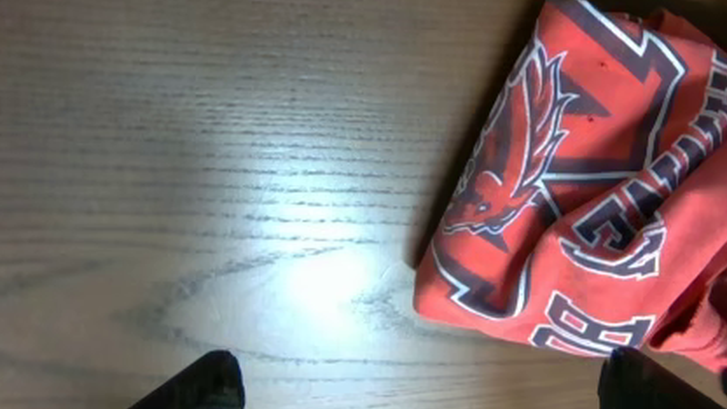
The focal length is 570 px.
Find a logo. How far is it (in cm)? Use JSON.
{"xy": [498, 187], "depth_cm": 24.0}
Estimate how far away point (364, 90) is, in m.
0.243
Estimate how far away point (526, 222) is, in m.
0.244
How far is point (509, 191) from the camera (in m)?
0.240
